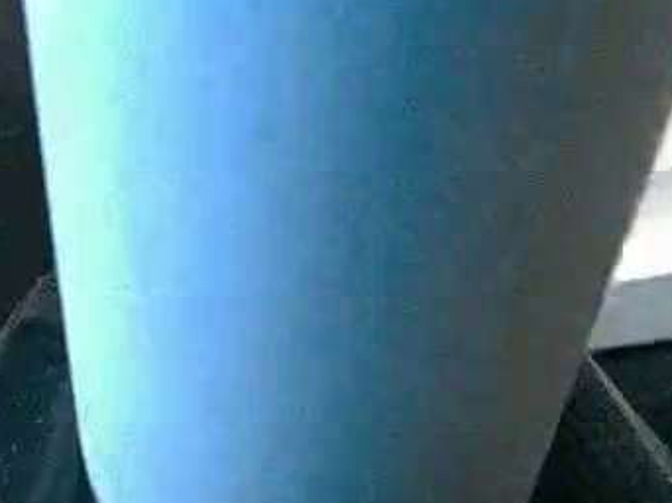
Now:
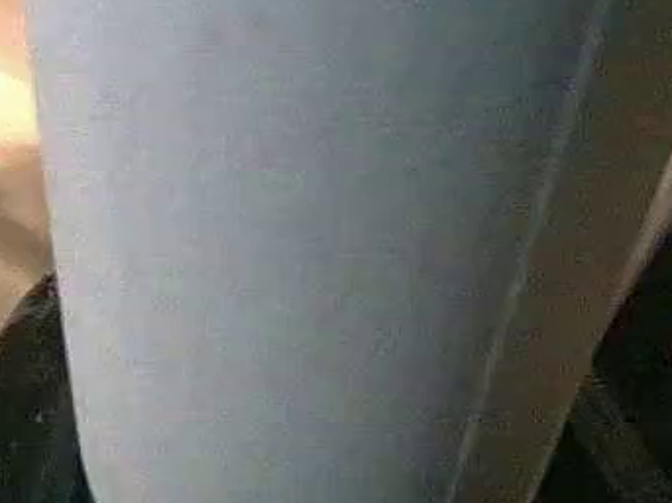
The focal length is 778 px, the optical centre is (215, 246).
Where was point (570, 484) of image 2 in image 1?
on the gripper
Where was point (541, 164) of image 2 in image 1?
moved
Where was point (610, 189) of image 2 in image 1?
on the gripper
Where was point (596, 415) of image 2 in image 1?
on the gripper
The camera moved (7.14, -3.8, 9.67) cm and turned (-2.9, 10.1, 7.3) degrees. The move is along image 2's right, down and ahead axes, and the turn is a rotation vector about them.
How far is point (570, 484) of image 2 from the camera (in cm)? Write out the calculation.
In image 1: it moves with the camera, so can't triangulate
Depth ~ 6.9 cm
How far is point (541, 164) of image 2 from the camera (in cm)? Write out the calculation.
In image 1: it moved, so can't triangulate
Depth ~ 4.6 cm
